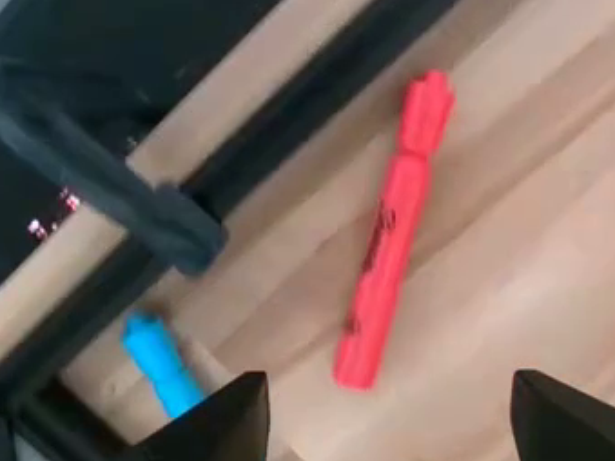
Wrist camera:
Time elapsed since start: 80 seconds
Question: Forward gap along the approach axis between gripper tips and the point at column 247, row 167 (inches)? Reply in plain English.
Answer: I'd say 4.8 in.

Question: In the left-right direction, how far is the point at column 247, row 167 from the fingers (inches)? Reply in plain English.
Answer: Roughly 1.8 in to the left.

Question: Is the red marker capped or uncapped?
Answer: The red marker appears to be capped.

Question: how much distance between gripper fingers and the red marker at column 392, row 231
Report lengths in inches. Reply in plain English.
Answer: approx 4.7 in

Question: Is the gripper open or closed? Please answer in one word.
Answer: Open

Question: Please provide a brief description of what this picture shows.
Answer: The picture shows a red marker and a partly hidden blue marker on a light wood-like surface, with dark gripper fingers at the lower edge and dark bars at the upper left.

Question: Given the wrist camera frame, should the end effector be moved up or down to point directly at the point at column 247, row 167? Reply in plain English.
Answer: Move the hand up.

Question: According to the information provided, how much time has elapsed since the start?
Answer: The elapsed time since the start is 80 seconds.

